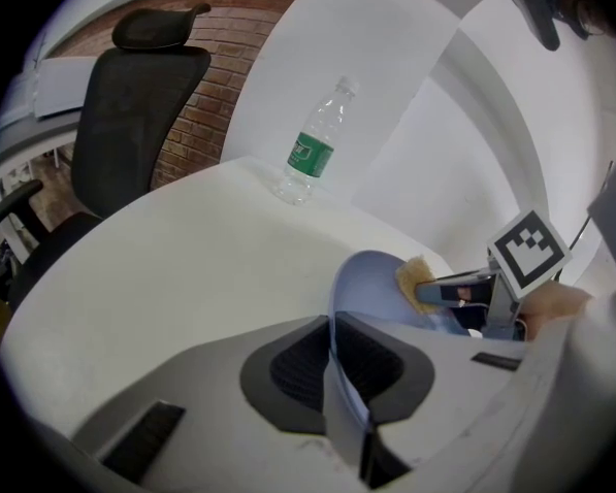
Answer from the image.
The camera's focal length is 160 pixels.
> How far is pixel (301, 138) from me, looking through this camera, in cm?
Somewhere near 22.2 centimeters.
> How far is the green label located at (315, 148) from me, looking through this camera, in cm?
Somewhere near 22.0 centimeters.
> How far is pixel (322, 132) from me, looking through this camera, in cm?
Somewhere near 21.3 centimeters.
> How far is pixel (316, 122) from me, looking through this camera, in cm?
Somewhere near 21.1 centimeters.
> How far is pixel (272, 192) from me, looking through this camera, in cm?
Somewhere near 27.9 centimeters.
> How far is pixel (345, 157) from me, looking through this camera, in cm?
Somewhere near 36.8 centimeters.
